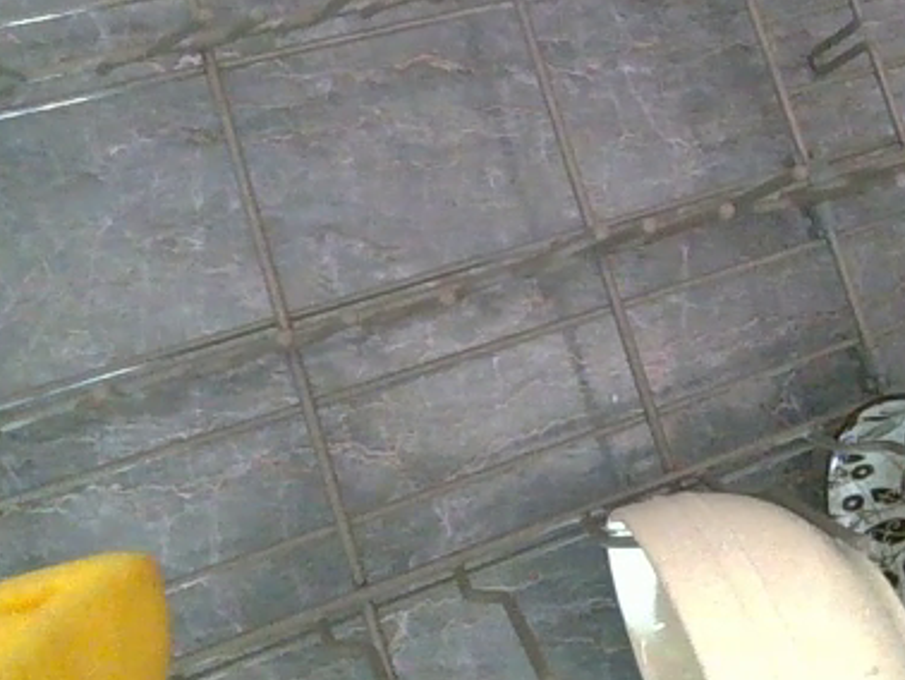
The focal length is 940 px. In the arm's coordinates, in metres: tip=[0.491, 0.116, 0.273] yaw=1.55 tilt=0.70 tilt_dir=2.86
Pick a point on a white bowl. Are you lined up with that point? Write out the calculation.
White bowl: at (784, 671)
Where the gripper would land if lowered vertically: (411, 493)
Error right in the image ≈ 0.079 m
Error up in the image ≈ -0.035 m
Image right, in the arm's axes = (cos(yaw), sin(yaw)) = (cos(1.55), sin(1.55)) = (0.021, 1.000)
Image up, in the arm's axes = (-sin(yaw), cos(yaw)) = (-1.000, 0.021)
Move = error right × image right + error up × image up = 0.079 × (0.021, 1.000) + (-0.035) × (-1.000, 0.021) = (0.037, 0.078) m
New position = tip + move = (0.491, 0.116) + (0.037, 0.078) = (0.528, 0.194) m
Length of the move = √(0.037² + 0.078²) = 0.086 m
Lined up (within 0.02 m)? 0.086 ≥ 0.02, so no
